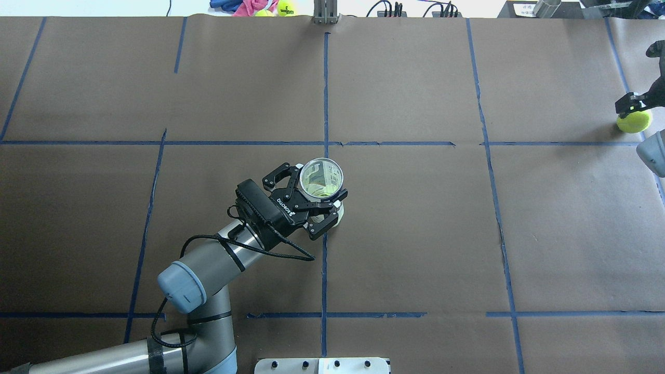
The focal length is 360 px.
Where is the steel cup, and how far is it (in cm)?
(543, 9), 107.9 cm
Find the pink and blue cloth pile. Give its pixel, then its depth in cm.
(239, 8), 116.5 cm
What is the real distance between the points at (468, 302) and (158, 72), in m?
0.96
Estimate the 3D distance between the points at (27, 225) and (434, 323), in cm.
92.2
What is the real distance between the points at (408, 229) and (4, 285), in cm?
87.2
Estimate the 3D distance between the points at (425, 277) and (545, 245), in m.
0.28
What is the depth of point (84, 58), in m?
0.98
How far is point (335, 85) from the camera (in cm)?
95.8
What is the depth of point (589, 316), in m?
0.76
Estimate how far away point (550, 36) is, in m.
1.02
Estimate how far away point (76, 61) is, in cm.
97.7
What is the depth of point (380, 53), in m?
1.00
